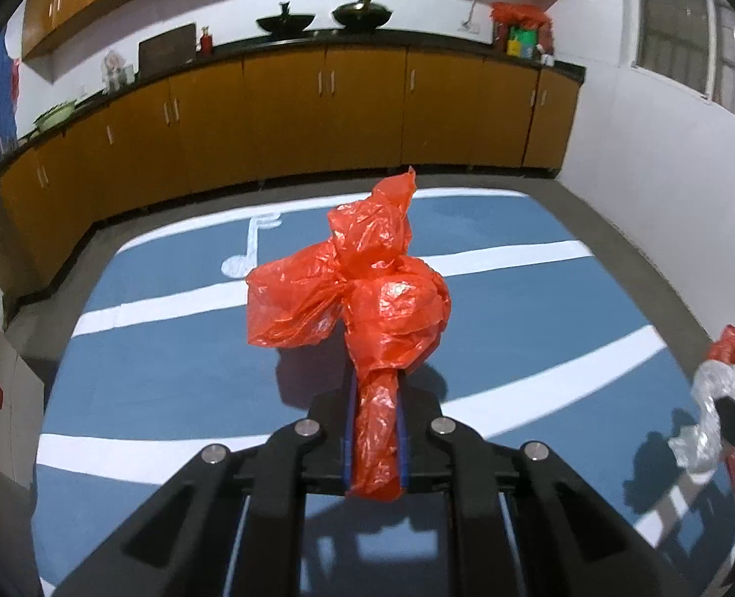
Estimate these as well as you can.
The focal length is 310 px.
Input: Tell me which of the spot at [317, 137] and the spot at [428, 331] sits nearer to the lens.
Output: spot at [428, 331]
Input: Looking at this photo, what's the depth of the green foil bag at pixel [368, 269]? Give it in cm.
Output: not found
Input: the crumpled red plastic bag at pixel [371, 298] further than 7 centimetres from cam
True or false?
Output: true
